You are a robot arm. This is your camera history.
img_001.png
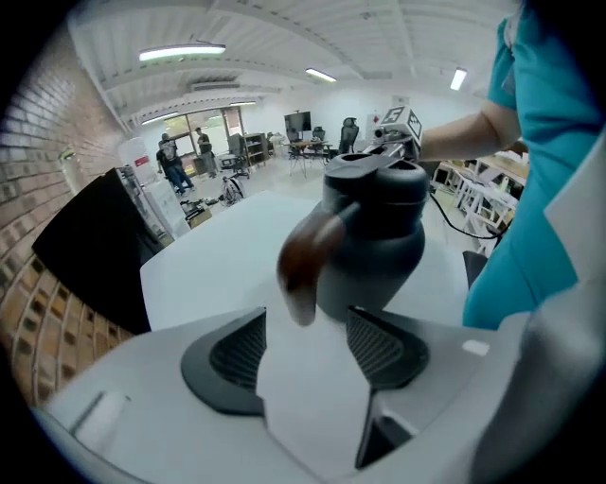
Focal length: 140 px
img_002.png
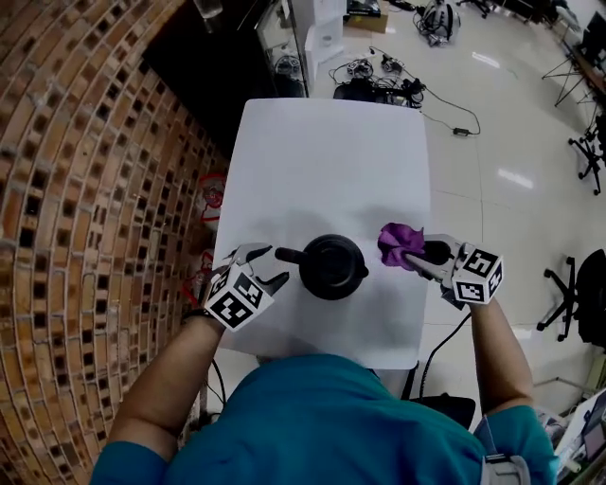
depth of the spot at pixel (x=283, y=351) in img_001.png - 18 cm
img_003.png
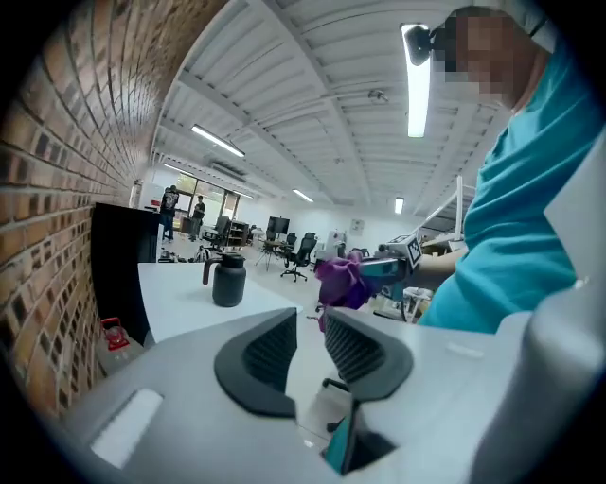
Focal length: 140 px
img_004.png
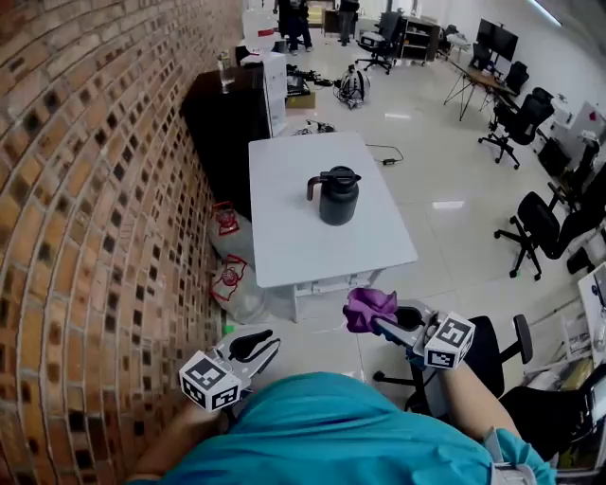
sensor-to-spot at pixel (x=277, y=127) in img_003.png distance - 214 cm
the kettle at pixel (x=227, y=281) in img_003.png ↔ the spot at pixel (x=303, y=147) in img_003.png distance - 298 cm
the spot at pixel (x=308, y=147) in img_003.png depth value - 259 cm
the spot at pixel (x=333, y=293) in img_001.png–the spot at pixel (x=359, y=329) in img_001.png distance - 8 cm
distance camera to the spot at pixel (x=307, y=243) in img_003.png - 335 cm
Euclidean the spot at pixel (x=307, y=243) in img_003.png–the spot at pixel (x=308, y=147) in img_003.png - 212 cm
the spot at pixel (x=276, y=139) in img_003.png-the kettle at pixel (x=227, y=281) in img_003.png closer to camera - The kettle at pixel (x=227, y=281) in img_003.png
